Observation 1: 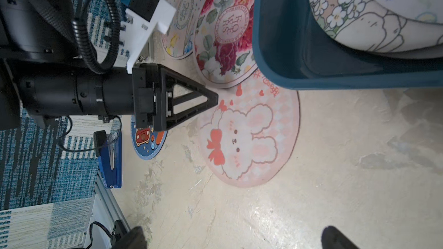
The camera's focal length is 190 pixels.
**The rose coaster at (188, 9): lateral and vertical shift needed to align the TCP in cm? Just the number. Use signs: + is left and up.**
[+9.2, +12.0]

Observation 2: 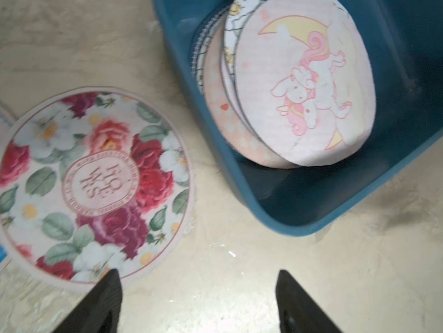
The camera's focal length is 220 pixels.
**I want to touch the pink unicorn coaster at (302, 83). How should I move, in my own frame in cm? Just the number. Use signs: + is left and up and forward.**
[-9.7, +5.5, +16.8]

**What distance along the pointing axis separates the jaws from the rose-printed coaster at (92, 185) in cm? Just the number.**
10.5

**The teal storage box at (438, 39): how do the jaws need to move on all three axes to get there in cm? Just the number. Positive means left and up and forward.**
[-29.7, +9.4, +24.9]

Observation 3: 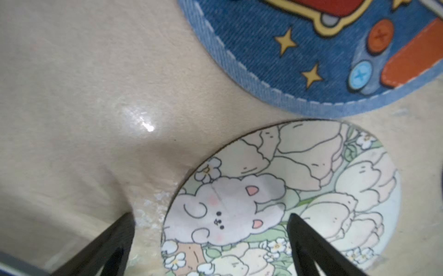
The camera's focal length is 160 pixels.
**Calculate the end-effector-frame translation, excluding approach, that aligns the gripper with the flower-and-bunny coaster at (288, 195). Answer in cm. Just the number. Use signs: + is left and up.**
[-4.3, +1.4]

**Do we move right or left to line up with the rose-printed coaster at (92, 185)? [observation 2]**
left

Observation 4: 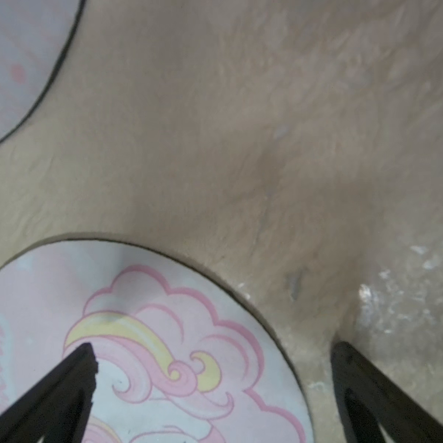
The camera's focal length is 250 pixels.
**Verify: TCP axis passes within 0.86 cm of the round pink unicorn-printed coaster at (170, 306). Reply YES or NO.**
NO

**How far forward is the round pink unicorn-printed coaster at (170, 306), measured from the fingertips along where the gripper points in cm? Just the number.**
1.8

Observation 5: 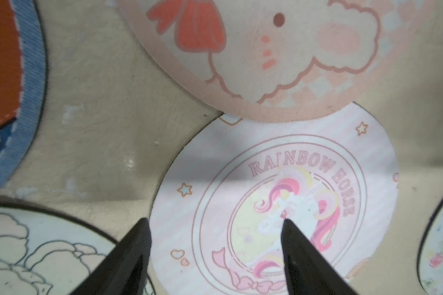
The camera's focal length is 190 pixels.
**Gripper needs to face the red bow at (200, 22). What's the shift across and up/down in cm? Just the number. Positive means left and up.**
[+1.1, +8.6]

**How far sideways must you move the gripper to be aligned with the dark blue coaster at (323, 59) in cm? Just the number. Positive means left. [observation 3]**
-4.7

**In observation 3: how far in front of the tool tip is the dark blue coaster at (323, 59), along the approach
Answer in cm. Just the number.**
1.2

